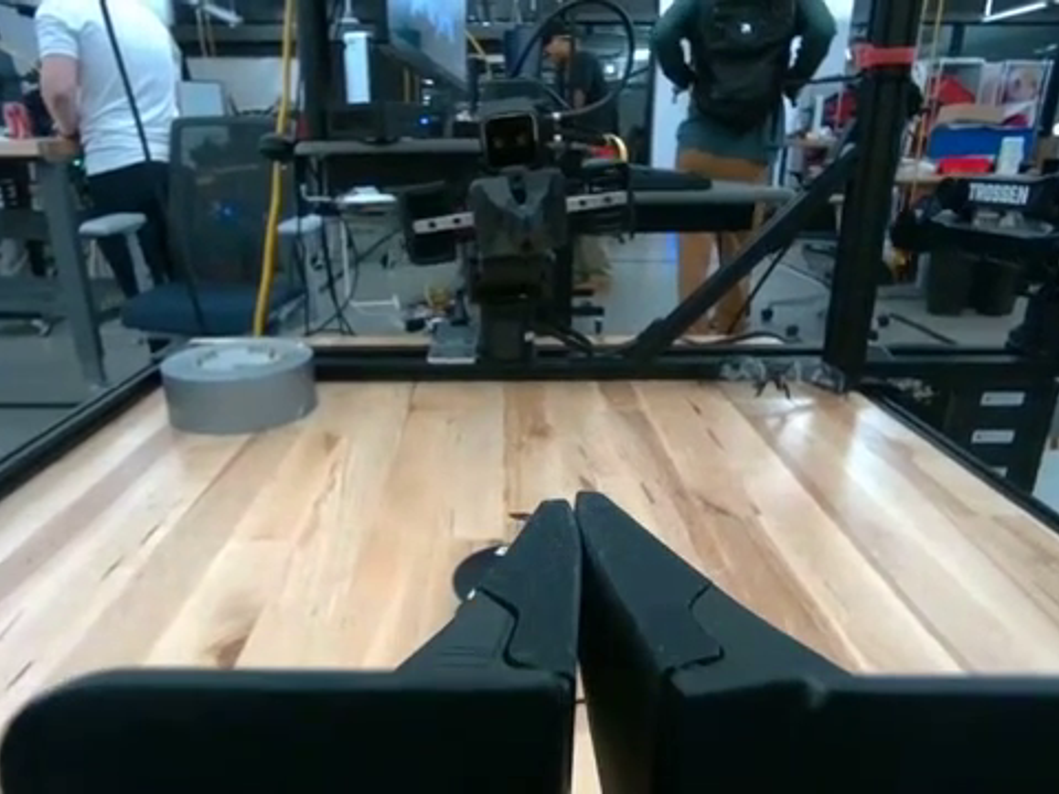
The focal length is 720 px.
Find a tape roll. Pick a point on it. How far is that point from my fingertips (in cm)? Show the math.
Where the fingertips would meet: pixel (579, 528), depth ≈ 11.0 cm
Tape roll: pixel (239, 382), depth ≈ 64.9 cm
Ahead = object depth − fingertip depth = 64.9 − 11.0 = 53.9 cm
Right of the fingertips ≈ -25.9 cm
Down from the fingertips ≈ -3.8 cm
Straight-line distance = √(ahead² + right² + down²) = √(53.9² + (-25.9)² + (-3.8)²) = 59.9 cm
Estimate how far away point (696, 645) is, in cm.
6.1
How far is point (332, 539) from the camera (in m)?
0.488
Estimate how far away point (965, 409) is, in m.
0.814
